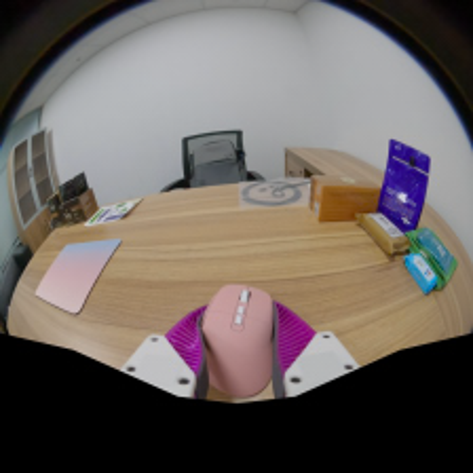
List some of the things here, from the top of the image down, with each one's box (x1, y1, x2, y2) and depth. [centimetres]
black office chair: [160, 131, 264, 192], 105.5 cm
brown snack package: [310, 175, 380, 222], 30.7 cm
white green paper leaflet: [84, 198, 141, 226], 50.2 cm
brown snack package: [357, 213, 410, 256], 24.1 cm

